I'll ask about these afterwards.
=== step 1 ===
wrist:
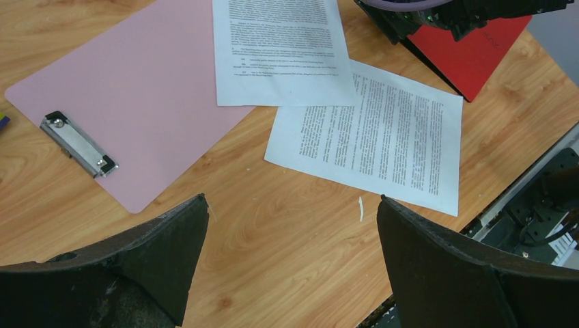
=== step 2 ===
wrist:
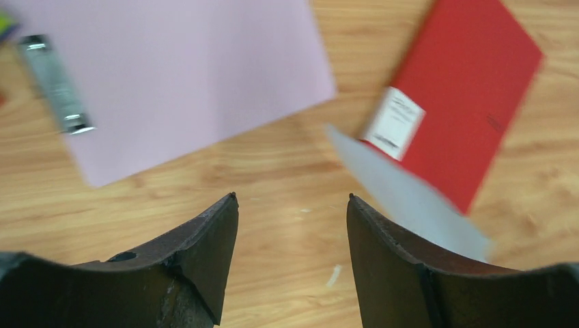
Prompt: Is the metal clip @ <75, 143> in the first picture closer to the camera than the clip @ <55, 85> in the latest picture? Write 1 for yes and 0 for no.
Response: 0

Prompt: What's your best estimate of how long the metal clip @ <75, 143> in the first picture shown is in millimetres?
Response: Roughly 100 millimeters.

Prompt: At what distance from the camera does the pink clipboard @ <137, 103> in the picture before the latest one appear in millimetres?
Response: Roughly 378 millimeters.

